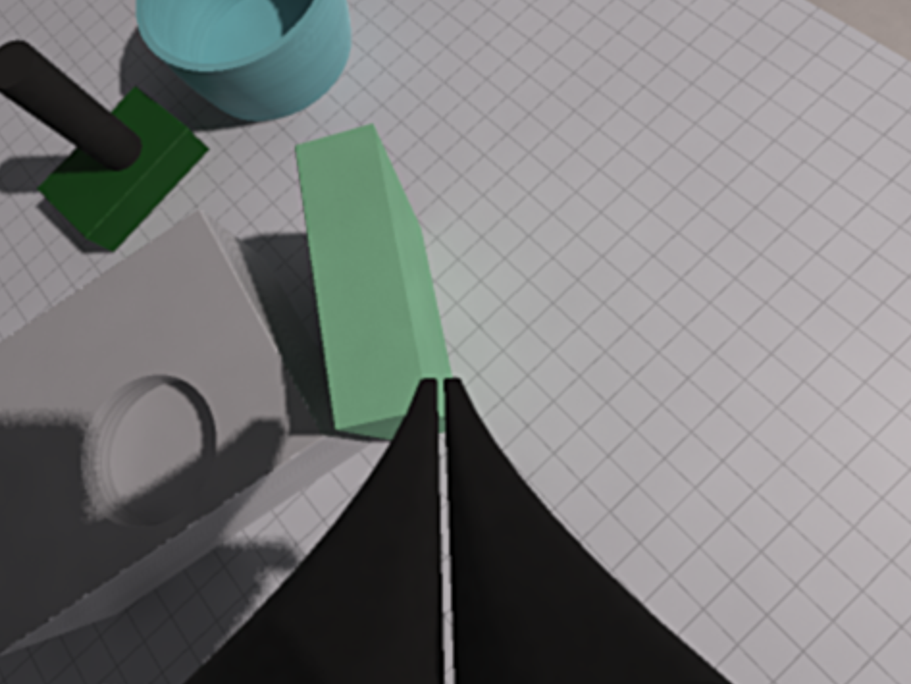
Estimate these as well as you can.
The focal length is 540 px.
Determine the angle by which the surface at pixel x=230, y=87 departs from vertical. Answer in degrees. 5°
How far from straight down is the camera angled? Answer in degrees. 15°
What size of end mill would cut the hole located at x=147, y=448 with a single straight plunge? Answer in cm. 5 centimetres
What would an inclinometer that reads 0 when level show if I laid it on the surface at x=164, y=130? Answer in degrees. 0°
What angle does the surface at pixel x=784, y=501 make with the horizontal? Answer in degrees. 0°
